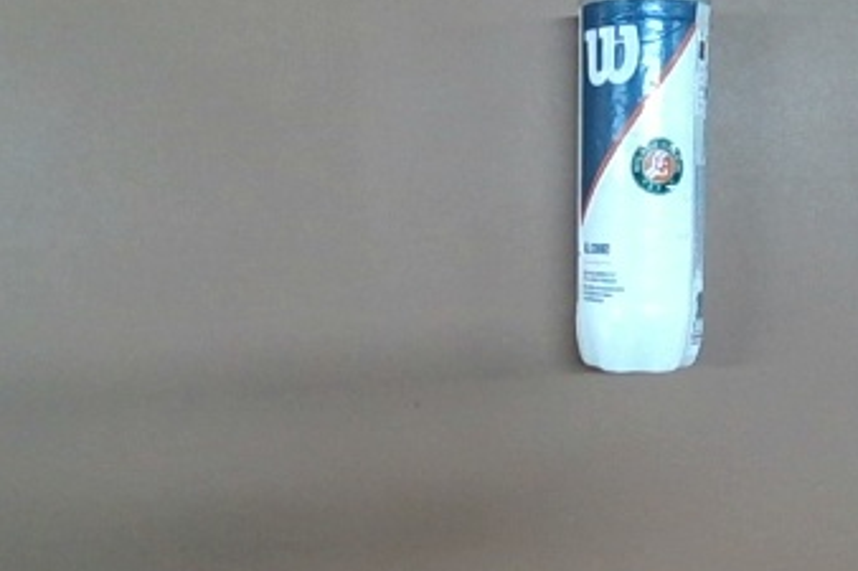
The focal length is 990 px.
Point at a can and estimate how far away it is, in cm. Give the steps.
Pixel: (646, 34)
Opposite edges: (577, 177), (704, 179)
Size in pixels = sqrt((704 - 577)**2 + (179 - 177)**2) = 127 px
Actual size ~ 7.1 cm
Distance = focal length * actual size / size in pixels = 990 * 7.1 / 127 = 55.3 cm
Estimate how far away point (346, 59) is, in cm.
59.7
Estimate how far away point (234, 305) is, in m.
0.63
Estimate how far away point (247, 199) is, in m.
0.61
